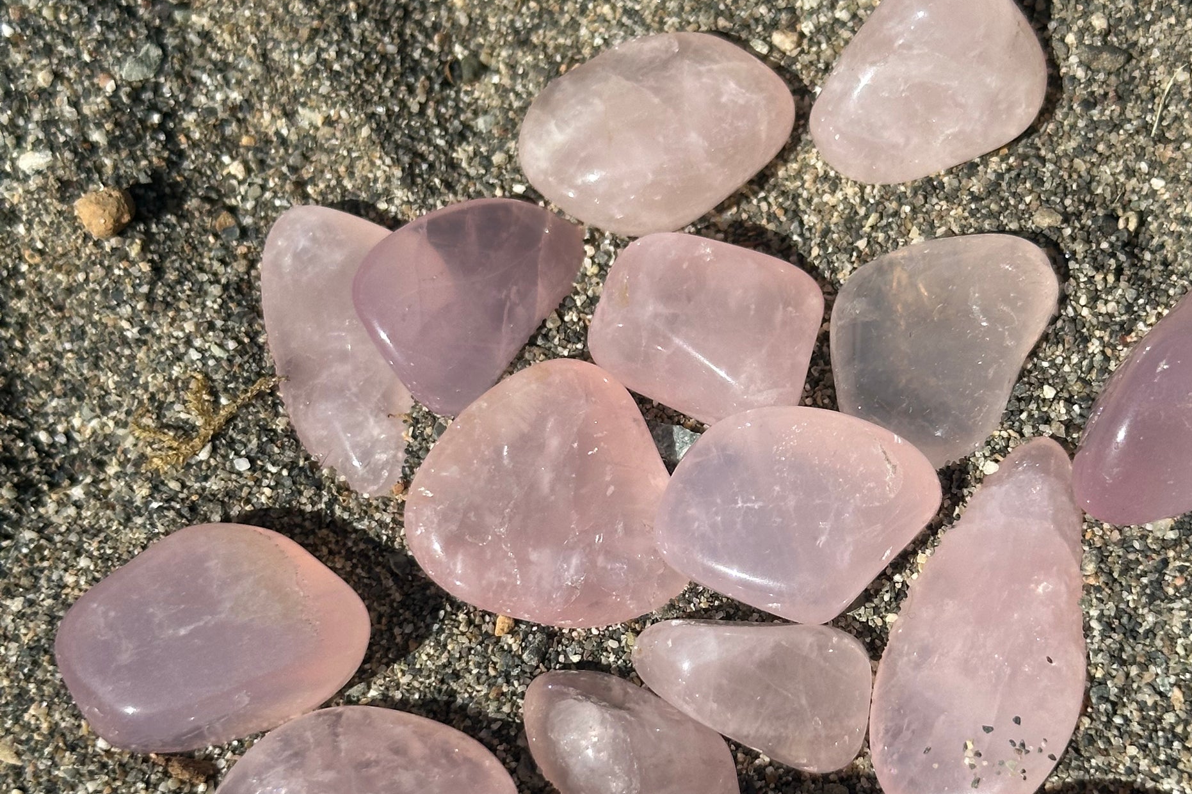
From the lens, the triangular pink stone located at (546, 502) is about 15.0 centimeters away.
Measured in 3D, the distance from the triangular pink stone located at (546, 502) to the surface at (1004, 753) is 4.6 centimeters.
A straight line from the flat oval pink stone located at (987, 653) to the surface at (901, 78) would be 5.1 centimeters long.
